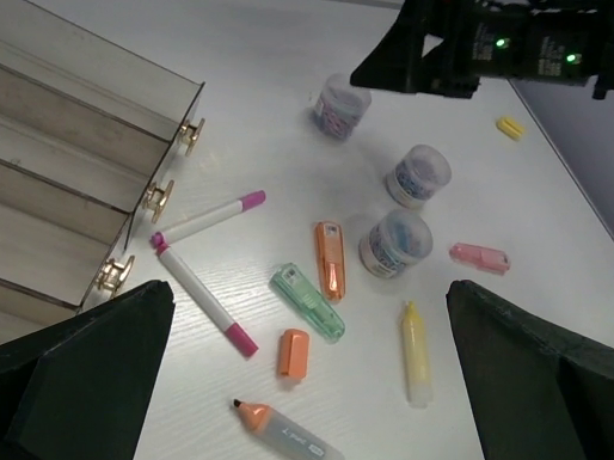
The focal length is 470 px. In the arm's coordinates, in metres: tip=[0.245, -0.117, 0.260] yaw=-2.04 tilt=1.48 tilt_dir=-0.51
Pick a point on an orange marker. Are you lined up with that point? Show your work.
Orange marker: pixel (280, 431)
Going straight down, the gripper lands at: (173, 431)
Gap right in the image ~ 0.080 m
Gap up in the image ~ 0.004 m
Image right, in the arm's axes = (cos(yaw), sin(yaw)) = (cos(-2.04), sin(-2.04)) = (-0.452, -0.892)
Image up, in the arm's axes = (-sin(yaw), cos(yaw)) = (0.892, -0.452)
Move = gap right * image right + gap up * image up = 0.080 * (-0.452, -0.892) + 0.004 * (0.892, -0.452) = (-0.033, -0.073) m
Target = tip + move = (0.245, -0.117) + (-0.033, -0.073) = (0.212, -0.190) m
Distance to move = sqrt((-0.033)**2 + (-0.073)**2) = 0.080 m
Lined up (within 0.02 m)? 0.080 >= 0.02, so no
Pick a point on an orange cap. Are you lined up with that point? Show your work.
Orange cap: pixel (295, 342)
Going straight down, the gripper lands at: (173, 431)
Gap right in the image ~ 0.088 m
Gap up in the image ~ 0.078 m
Image right, in the arm's axes = (cos(yaw), sin(yaw)) = (cos(-2.04), sin(-2.04)) = (-0.452, -0.892)
Image up, in the arm's axes = (-sin(yaw), cos(yaw)) = (0.892, -0.452)
Move = gap right * image right + gap up * image up = 0.088 * (-0.452, -0.892) + 0.078 * (0.892, -0.452) = (0.030, -0.114) m
Target = tip + move = (0.245, -0.117) + (0.030, -0.114) = (0.275, -0.231) m
Distance to move = sqrt(0.030**2 + (-0.114)**2) = 0.118 m
Lined up (within 0.02 m)? 0.118 >= 0.02, so no
